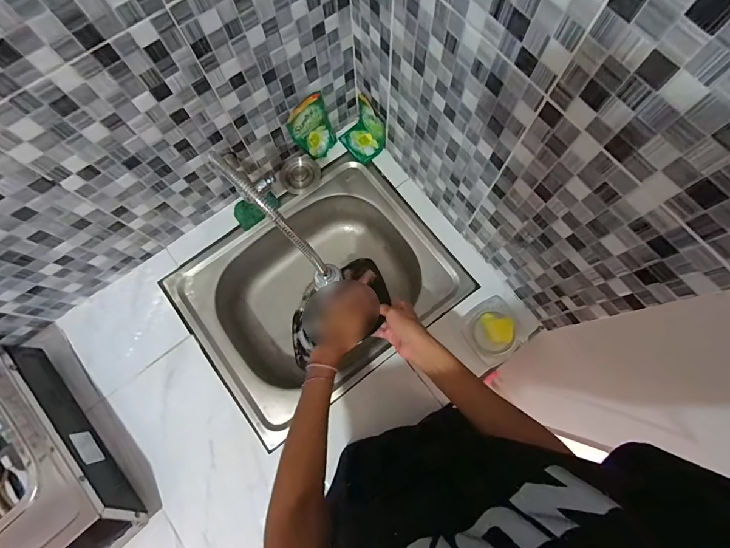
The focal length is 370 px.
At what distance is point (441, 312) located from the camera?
0.742 metres

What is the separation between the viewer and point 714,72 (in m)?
0.254

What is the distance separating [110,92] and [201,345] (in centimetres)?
44.4

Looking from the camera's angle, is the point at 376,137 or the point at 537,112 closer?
the point at 537,112

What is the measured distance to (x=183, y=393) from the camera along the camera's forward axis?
2.258 ft

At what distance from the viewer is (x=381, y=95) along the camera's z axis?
673 mm

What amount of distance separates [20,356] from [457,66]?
829 millimetres

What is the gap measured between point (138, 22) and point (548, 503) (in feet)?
1.988

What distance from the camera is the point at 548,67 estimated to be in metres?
0.359

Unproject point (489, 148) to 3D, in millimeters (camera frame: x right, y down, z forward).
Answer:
(171, -172, 510)

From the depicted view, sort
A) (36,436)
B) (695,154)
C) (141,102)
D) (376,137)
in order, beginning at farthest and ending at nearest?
(376,137) → (36,436) → (141,102) → (695,154)

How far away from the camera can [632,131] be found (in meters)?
0.328

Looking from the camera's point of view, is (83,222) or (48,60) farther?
(83,222)

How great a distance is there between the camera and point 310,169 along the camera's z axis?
2.575ft

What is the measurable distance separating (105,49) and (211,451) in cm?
61.9

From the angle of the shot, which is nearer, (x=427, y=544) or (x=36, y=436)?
(x=427, y=544)

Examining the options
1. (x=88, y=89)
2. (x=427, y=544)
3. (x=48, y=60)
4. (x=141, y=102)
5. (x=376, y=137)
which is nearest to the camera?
(x=427, y=544)

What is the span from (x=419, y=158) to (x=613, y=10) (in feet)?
1.427

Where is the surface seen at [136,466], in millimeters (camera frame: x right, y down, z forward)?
(-402, 339, 655)

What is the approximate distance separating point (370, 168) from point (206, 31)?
0.402 m

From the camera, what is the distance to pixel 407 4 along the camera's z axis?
47.0 centimetres

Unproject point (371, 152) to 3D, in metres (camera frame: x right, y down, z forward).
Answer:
(0.015, -0.263, 0.805)

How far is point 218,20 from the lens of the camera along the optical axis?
1.533 ft
